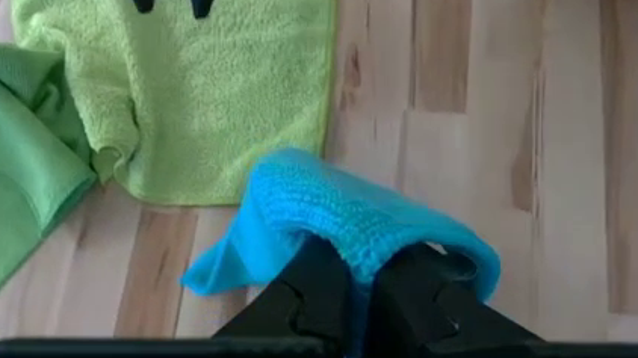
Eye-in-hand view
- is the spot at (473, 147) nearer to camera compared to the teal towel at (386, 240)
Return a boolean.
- false
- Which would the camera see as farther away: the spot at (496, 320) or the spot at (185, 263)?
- the spot at (185, 263)
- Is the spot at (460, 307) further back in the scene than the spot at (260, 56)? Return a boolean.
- false
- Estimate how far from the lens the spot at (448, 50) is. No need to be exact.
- about 35 centimeters
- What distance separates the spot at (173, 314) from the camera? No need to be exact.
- about 33 centimeters
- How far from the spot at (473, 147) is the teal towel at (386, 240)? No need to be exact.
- about 26 centimeters
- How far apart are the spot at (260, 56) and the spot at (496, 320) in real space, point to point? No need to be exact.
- about 33 centimeters
